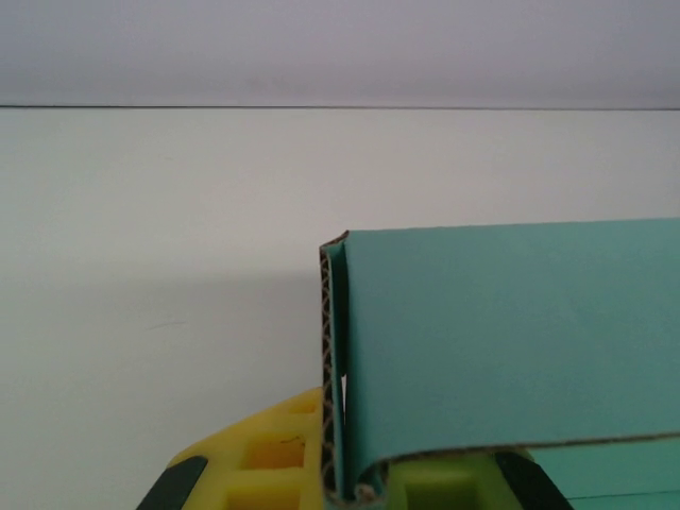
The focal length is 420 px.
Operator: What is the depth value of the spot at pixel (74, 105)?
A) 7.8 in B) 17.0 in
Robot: B
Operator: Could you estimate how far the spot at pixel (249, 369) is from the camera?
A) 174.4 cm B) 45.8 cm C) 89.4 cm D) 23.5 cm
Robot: D
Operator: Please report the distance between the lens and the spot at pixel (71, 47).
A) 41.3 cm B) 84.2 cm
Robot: A
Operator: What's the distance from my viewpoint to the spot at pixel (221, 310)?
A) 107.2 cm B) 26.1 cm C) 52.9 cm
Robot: B
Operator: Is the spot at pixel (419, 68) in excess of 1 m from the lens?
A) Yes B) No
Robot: B
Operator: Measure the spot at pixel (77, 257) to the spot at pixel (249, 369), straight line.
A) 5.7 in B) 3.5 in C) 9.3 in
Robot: A
